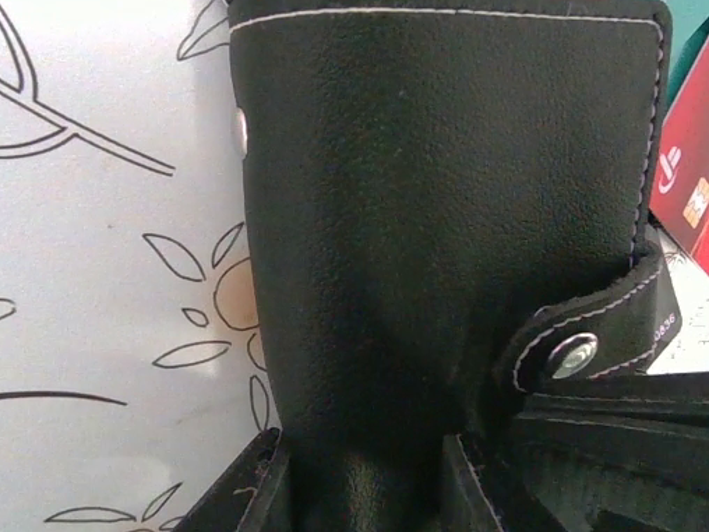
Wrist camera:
[INFO] depth reading for the card holder at pixel (436, 190): 7.9 cm
[INFO] direct distance the card holder at pixel (436, 190)–the spot at pixel (222, 344): 3.9 cm
[INFO] distance camera to the spot at pixel (288, 324): 8.0 cm
[INFO] depth order the spot at pixel (16, 274) vs the spot at pixel (561, 295) - farther: The spot at pixel (561, 295)
